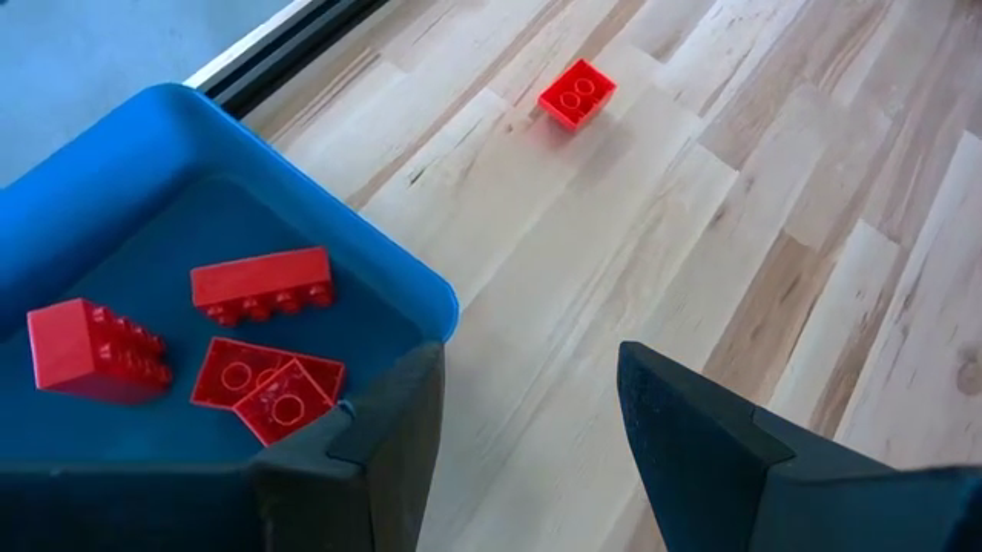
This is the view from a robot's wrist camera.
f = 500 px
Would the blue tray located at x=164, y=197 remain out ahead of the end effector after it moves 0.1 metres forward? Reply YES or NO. YES
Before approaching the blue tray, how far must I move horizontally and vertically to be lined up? 0.195 metres to the left, then 0.006 metres up
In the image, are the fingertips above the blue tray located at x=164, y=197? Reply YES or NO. NO
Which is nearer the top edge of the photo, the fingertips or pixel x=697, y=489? the fingertips
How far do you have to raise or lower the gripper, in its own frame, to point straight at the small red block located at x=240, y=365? 0.064 metres down
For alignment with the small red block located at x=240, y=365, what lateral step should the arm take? 0.132 metres to the left
